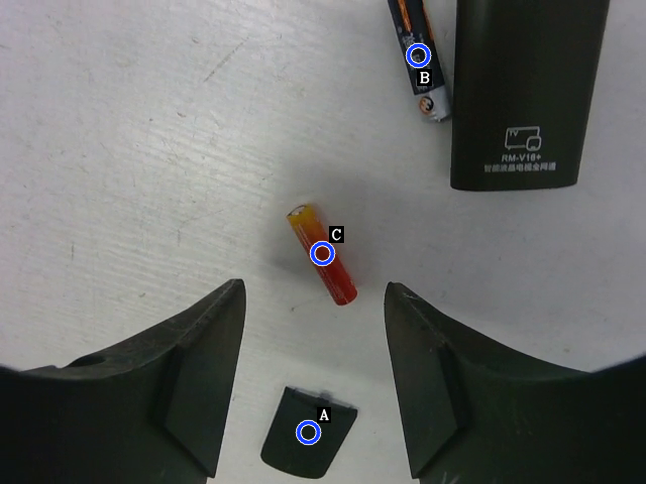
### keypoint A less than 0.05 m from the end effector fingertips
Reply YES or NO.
NO

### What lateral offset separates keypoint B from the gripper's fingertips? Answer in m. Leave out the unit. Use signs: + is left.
-0.032

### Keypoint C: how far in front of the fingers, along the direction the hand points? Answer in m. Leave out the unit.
0.013

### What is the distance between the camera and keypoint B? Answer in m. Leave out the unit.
0.118

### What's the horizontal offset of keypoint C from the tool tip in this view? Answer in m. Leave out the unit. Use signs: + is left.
-0.004

